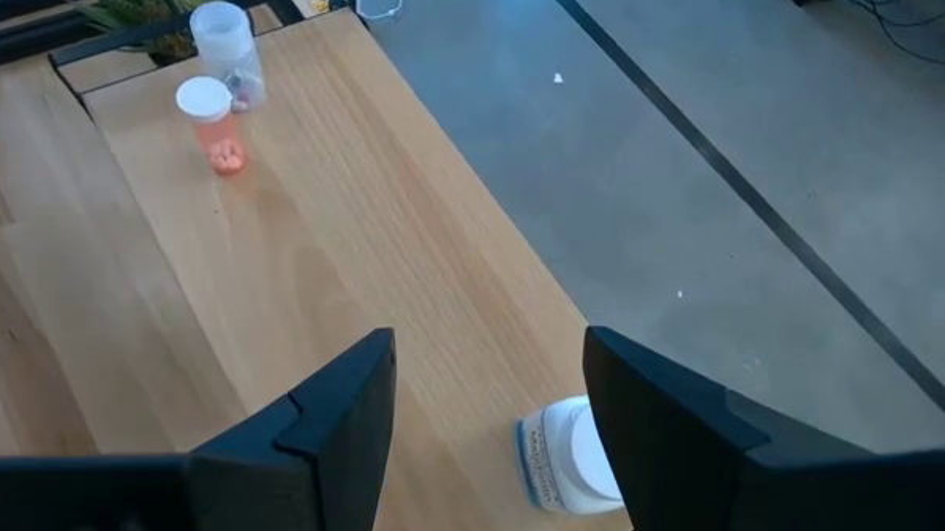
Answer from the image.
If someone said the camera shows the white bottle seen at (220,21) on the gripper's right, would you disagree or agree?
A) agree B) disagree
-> B
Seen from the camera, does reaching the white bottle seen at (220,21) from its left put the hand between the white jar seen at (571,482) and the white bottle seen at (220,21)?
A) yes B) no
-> B
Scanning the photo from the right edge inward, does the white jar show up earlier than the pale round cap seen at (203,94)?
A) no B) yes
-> B
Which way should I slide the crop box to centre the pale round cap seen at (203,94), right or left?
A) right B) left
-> B
